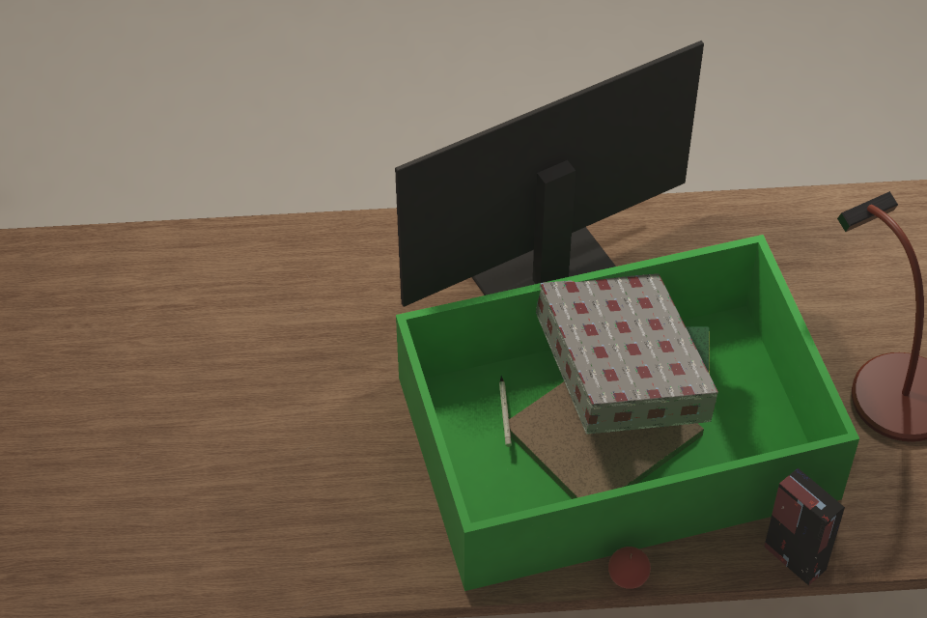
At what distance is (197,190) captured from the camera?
165.25 inches

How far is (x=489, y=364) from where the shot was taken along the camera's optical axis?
3144 millimetres

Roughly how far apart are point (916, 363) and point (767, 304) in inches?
9.89

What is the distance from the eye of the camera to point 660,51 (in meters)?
4.445

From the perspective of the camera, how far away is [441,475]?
2871mm

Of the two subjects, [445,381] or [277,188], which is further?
[277,188]

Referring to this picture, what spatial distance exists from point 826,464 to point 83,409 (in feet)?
3.808

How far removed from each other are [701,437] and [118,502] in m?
0.910

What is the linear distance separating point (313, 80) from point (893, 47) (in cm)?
132.3

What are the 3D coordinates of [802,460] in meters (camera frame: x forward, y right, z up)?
(2.862, 0.498, -0.222)

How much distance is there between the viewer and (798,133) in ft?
14.085

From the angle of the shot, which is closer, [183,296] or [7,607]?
[7,607]

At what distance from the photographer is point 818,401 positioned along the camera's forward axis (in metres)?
2.962

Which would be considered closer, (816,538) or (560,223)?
(816,538)

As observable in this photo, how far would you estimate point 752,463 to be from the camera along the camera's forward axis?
9.292 ft

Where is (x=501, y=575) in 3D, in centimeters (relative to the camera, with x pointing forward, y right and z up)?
(289.2, 5.7, -39.6)

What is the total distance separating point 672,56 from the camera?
298.3 centimetres
